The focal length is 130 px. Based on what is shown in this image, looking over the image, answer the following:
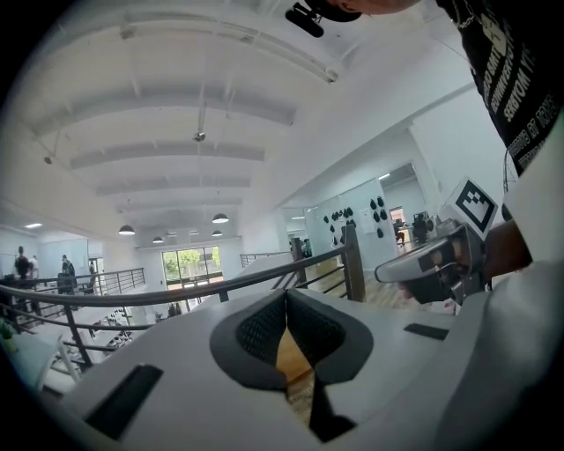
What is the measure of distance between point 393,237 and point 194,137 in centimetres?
446.8

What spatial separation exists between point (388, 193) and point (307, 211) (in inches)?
158.71

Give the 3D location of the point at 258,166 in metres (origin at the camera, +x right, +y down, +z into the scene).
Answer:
(-0.803, -1.862, 4.074)

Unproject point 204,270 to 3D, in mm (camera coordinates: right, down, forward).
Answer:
(-3902, 2289, 5798)

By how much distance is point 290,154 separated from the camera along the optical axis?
8.835ft

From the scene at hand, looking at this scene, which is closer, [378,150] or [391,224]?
[378,150]

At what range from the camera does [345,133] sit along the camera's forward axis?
5.183ft

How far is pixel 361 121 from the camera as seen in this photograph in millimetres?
1335

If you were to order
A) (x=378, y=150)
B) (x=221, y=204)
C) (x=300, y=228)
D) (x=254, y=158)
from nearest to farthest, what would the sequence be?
(x=378, y=150) < (x=254, y=158) < (x=300, y=228) < (x=221, y=204)

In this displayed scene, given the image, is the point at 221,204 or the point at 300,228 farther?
the point at 221,204

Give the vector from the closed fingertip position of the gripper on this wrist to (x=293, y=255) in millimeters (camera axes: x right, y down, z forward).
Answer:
(225, 657, 2835)

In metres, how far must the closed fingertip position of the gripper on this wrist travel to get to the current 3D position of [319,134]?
2.51

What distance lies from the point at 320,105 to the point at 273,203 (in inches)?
96.50

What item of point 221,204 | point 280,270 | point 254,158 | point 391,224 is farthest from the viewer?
point 221,204

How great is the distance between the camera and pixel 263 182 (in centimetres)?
394.7

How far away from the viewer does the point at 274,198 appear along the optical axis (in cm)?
348.5

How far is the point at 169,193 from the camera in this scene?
3928 millimetres

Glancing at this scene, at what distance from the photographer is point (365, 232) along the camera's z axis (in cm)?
336.3

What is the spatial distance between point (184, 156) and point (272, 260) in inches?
137.26

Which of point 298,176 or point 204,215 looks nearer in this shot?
point 298,176

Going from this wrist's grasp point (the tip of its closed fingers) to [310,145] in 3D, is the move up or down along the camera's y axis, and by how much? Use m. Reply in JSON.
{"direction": "up", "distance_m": 1.476}

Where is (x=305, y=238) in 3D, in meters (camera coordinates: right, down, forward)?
(0.812, 0.518, 4.899)

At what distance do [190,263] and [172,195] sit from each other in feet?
11.06

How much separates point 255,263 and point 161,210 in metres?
5.20

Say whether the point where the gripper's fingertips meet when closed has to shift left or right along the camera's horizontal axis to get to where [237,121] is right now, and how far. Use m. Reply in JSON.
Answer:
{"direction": "left", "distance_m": 0.981}

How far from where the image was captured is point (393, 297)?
1644mm

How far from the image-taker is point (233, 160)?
3.59 meters
